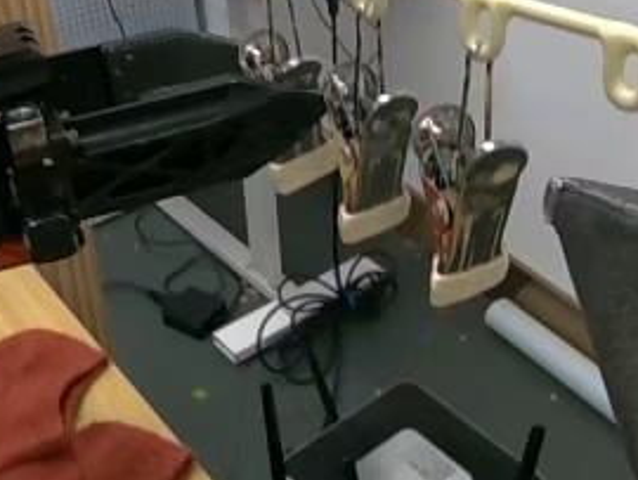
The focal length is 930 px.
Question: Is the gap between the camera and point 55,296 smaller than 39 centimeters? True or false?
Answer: false

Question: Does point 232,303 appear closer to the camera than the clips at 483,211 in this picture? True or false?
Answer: false

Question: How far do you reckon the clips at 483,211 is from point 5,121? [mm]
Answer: 118

